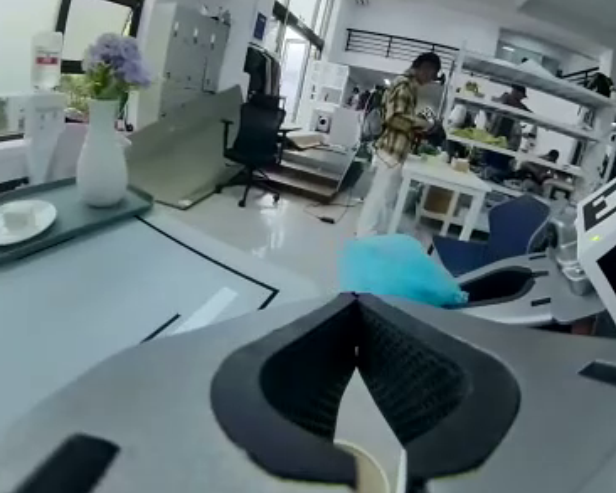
- Which is further into the scene, the blue bag at <396, 270> or pixel <482, 69>?
- Pixel <482, 69>.
- Is the gap between the camera and pixel <224, 192> smaller than 4.8 m?
- Yes.
- Please report the distance between the lens and pixel <547, 312>.
- Around 0.108 m.
- Pixel <207, 174> farther than pixel <132, 315> by?
- Around 2.214 m.
- Which of pixel <288, 153> or pixel <217, 320> is the shorter distance from the camera?
- Pixel <217, 320>.
